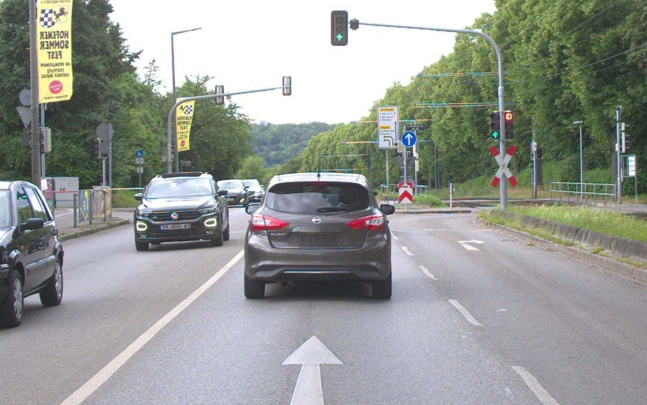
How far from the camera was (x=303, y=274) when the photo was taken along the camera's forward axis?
54.6ft

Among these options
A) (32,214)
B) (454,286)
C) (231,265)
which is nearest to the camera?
(32,214)

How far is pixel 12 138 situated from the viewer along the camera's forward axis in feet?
228

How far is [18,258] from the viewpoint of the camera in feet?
50.7

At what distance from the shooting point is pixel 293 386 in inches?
407

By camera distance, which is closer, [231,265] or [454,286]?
[454,286]

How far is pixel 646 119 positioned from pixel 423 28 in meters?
29.0

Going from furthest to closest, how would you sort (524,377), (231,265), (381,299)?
(231,265)
(381,299)
(524,377)

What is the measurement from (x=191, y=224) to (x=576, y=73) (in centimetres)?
5272

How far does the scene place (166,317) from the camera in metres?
15.4

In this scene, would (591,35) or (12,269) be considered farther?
(591,35)

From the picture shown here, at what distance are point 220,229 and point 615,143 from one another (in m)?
46.2

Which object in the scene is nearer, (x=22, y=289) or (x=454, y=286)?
(x=22, y=289)

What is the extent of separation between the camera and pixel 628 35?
68658 mm

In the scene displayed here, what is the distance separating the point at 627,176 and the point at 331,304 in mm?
58223

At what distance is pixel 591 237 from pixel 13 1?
46564 millimetres

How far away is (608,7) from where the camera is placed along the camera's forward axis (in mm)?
68392

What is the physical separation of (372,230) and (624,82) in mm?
57331

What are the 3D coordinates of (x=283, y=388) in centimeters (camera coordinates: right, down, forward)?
(-28, 130, 1034)

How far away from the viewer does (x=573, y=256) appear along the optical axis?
26.6m

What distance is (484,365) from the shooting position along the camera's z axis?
11563 millimetres

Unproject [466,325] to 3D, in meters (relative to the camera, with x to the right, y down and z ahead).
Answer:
(1.41, 1.21, 14.46)

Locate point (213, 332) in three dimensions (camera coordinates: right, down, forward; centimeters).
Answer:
(-104, 123, 1398)
